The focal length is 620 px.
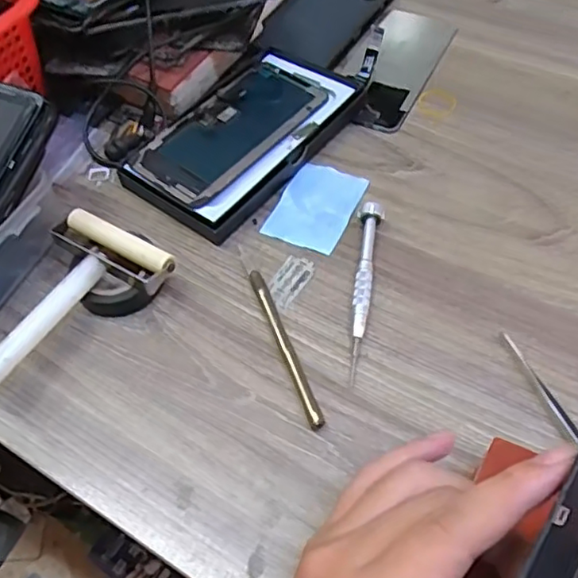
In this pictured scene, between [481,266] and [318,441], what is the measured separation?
0.513 ft

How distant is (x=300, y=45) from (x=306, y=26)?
3.0cm

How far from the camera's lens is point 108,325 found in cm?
39.1

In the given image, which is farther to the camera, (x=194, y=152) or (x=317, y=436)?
(x=194, y=152)

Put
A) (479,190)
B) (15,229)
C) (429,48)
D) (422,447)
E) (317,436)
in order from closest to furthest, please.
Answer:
(422,447) → (317,436) → (15,229) → (479,190) → (429,48)

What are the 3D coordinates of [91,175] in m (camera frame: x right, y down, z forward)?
(-0.149, -0.086, 0.468)

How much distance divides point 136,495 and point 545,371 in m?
0.239

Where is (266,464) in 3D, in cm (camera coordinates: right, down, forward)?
(-1.2, 9.5, 33.5)

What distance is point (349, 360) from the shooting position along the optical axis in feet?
1.204

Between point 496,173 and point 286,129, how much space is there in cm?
15.7

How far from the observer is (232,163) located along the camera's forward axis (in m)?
0.448

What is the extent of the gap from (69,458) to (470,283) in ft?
0.856

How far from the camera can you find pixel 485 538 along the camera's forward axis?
0.693 ft

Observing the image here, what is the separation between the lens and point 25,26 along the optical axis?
1.494ft

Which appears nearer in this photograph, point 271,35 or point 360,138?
point 360,138

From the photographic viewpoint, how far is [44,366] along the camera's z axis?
1.239 feet

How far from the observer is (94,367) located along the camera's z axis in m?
0.377

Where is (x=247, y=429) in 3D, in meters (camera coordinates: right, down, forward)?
(-0.023, 0.079, 0.348)

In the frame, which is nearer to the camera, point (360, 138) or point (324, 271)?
point (324, 271)

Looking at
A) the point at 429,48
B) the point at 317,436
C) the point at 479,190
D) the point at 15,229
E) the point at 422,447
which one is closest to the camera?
the point at 422,447

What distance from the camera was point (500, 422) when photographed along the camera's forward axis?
0.341m

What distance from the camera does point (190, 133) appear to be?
1.526 feet

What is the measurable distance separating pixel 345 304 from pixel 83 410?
0.170 metres
